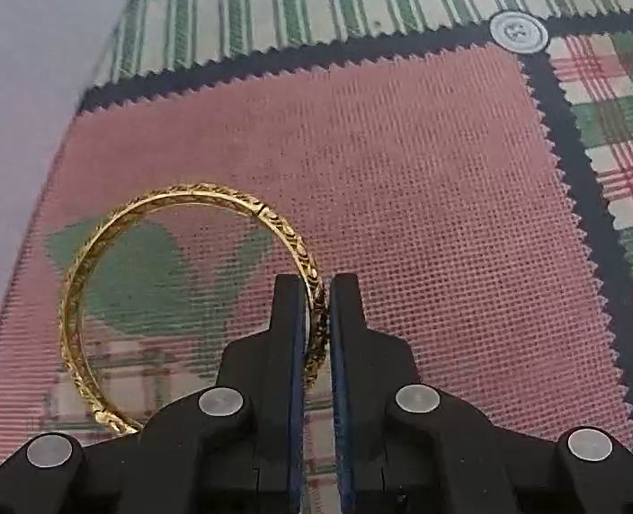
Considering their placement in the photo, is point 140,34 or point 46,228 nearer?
point 46,228

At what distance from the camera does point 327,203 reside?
0.17 meters

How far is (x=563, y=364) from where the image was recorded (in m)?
0.14

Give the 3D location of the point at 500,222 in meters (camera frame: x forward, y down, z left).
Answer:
(0.159, -0.009, -0.055)

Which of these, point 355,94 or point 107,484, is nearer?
point 107,484

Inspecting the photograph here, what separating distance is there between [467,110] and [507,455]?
12.5 centimetres

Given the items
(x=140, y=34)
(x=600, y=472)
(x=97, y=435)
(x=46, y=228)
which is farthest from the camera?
(x=140, y=34)

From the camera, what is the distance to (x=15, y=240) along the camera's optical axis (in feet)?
0.53

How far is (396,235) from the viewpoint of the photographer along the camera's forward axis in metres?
0.16

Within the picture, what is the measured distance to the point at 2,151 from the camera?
148 mm

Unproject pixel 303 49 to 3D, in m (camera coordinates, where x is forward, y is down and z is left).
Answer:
(0.187, -0.073, 0.005)

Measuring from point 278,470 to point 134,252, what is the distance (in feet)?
0.34

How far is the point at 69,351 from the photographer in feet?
0.41

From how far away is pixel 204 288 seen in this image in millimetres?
159

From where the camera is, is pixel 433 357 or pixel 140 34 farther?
pixel 140 34

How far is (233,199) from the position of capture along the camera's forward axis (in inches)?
5.26

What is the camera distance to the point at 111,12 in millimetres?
192

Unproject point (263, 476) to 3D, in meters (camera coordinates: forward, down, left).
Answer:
(0.077, 0.032, 0.008)

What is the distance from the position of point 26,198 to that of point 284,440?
0.13 m

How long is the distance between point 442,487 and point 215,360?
0.307 feet

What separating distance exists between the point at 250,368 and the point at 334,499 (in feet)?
0.19

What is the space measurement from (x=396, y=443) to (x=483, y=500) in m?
0.02

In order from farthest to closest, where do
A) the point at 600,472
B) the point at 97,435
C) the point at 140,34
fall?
the point at 140,34, the point at 97,435, the point at 600,472
